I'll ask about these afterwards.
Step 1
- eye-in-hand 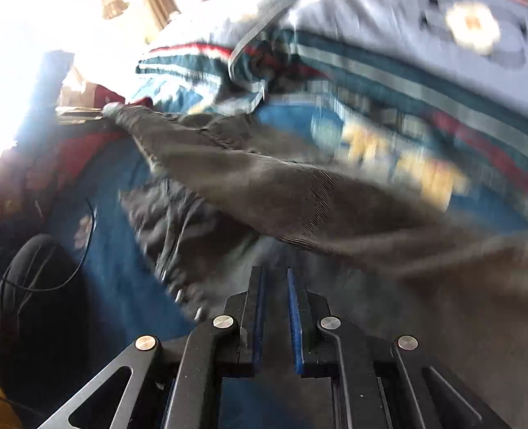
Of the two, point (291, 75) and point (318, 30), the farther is point (291, 75).
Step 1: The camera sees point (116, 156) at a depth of 0.448 m.
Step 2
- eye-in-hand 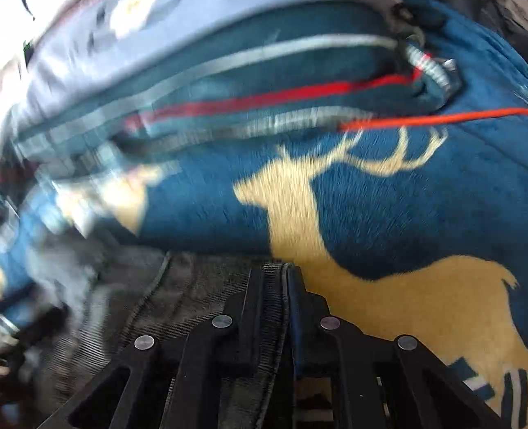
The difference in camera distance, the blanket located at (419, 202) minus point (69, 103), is -0.120 m.
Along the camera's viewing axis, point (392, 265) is 0.115 m out.
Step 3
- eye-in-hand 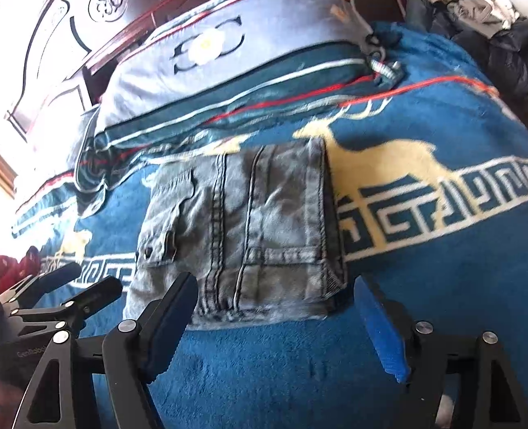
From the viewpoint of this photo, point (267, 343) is 0.191 m away.
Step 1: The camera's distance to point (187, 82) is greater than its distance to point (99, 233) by 0.199 m.
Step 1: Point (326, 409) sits 0.145 m from the camera.
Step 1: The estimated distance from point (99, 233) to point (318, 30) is 0.477 m.
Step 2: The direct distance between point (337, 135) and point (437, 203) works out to 0.083 m.
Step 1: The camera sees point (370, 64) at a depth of 0.290 m.
